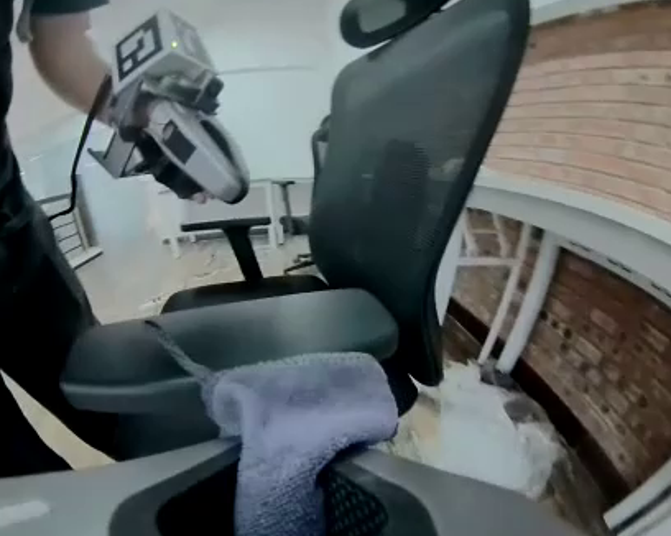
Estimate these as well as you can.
How far is the spot at pixel (x=410, y=293) from me, looking through this camera?
around 33.5 centimetres
How far is the spot at pixel (x=408, y=106) from me, looking through this camera?
around 37.4 centimetres
How far is the spot at pixel (x=242, y=89) from me, looking through this camera?
around 260.3 centimetres
How far is the blue-grey cloth located at (x=301, y=408) from me, looking through this camera?
around 8.7 centimetres
How far is the spot at pixel (x=400, y=104) from me, looking through this camera?
around 39.3 centimetres
How far is the spot at pixel (x=170, y=180) from me, looking through this camera?
around 22.2 centimetres
Give me the depth of the spot at pixel (x=245, y=275).
around 68.6 centimetres
